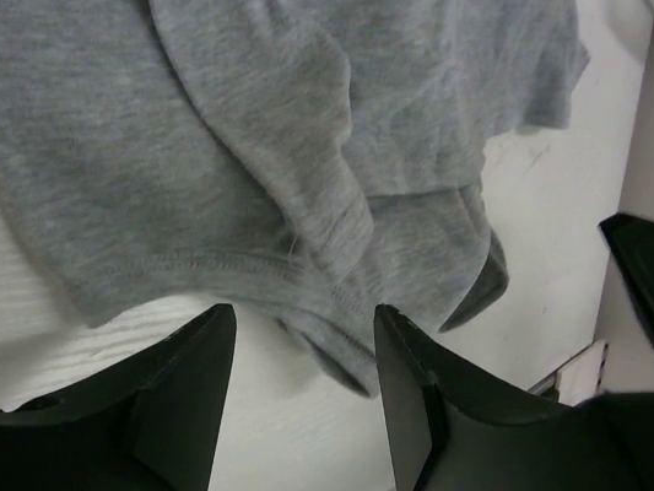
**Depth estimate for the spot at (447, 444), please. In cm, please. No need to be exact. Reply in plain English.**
In this image, the depth of the spot at (447, 444) is roughly 7 cm.

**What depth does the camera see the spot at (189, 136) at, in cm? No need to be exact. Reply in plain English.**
From the viewpoint of this photo, the spot at (189, 136) is 16 cm away.

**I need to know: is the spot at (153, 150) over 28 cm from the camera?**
No.

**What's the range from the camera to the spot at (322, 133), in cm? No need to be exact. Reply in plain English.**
In camera coordinates, the spot at (322, 133) has a depth of 17 cm.

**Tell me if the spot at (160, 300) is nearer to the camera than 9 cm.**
No.

